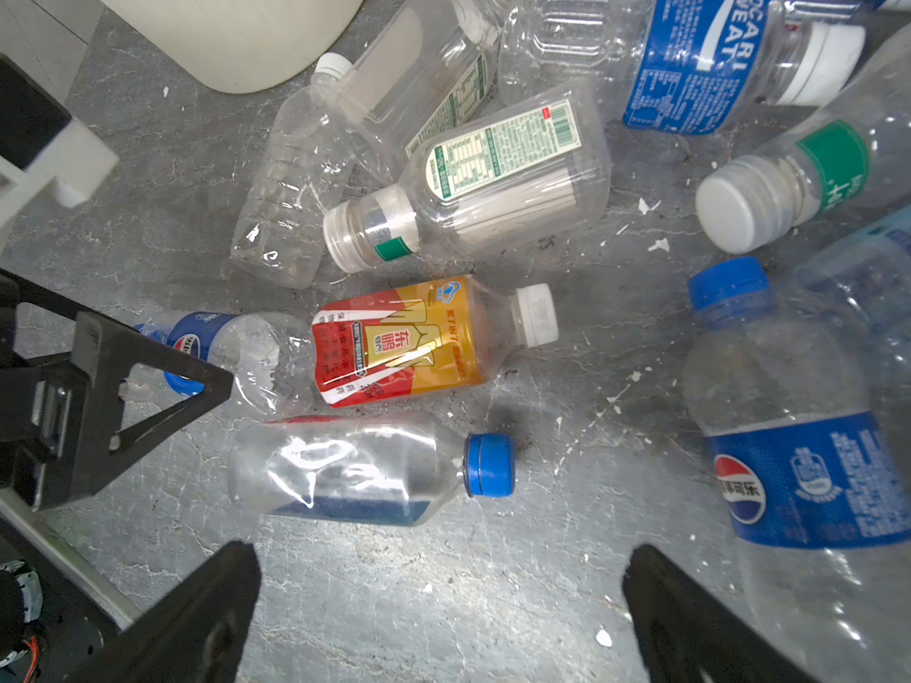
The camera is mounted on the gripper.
Q1. Relative to the blue cap at pixel (x=489, y=449), which way is the Pocari Sweat bottle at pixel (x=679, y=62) in the photo: right or left?
[A] right
[B] left
A1. A

Q2. The gripper should steer clear of the Pocari Sweat bottle. Does that mean moving down or up in the image?
[A] up
[B] down
A2. B

Q3. moving the gripper 50 mm forward: do the fingertips end up past the blue cap at pixel (x=489, y=449)?
[A] No
[B] Yes
A3. A

Q4. Should the blue cap at pixel (x=489, y=449) go down or up in the frame in order to reach the Pocari Sweat bottle?
[A] down
[B] up
A4. B

